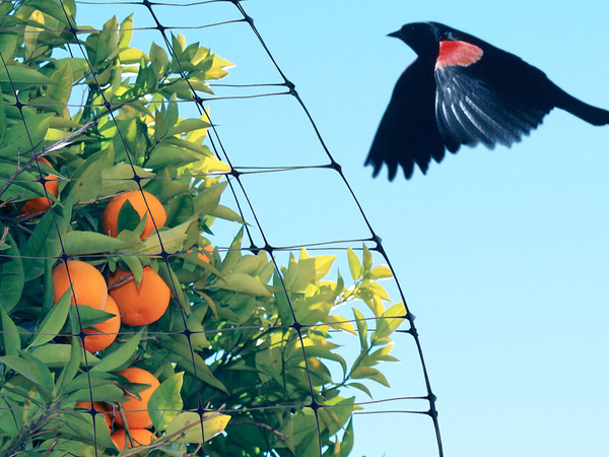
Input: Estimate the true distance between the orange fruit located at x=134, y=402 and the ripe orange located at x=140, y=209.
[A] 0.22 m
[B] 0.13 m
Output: A
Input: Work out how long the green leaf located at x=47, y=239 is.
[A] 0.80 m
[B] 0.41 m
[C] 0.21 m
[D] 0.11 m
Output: D
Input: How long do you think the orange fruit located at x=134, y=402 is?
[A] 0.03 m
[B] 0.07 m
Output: B
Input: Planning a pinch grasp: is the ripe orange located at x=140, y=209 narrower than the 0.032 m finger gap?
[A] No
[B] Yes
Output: A
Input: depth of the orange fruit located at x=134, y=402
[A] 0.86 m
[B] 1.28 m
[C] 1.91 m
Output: B
